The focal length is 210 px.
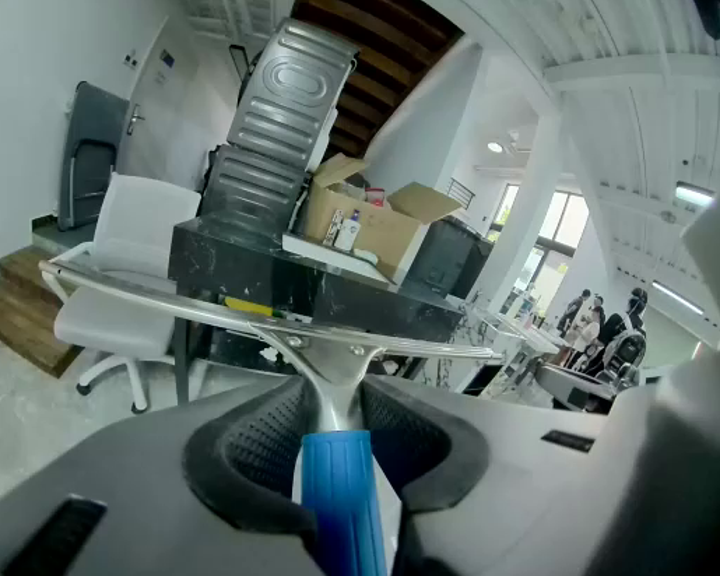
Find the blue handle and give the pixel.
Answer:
[339,508]

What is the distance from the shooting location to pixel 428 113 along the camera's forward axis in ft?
5.129

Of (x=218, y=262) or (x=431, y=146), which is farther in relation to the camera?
(x=431, y=146)

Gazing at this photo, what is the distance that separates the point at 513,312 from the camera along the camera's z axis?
179.1 centimetres

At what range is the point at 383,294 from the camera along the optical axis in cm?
66.8

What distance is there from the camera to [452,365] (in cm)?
127.8

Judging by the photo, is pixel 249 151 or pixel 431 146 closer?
pixel 249 151

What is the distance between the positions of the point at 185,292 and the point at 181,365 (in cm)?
30.4

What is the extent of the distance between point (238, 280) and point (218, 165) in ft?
2.886

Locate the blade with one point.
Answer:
(162, 295)

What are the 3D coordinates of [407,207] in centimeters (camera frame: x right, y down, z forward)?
(32.2, -52.7, 133.8)

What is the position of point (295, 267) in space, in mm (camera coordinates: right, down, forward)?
(-170, -53, 538)

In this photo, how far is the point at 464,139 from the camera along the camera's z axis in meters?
1.259

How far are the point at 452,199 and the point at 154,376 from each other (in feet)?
6.447

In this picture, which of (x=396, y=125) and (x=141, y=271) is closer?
(x=141, y=271)

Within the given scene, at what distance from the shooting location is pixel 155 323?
562 mm

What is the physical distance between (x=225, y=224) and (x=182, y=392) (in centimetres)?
67.1

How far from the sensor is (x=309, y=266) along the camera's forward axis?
21.84 inches

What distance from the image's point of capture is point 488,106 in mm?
1255
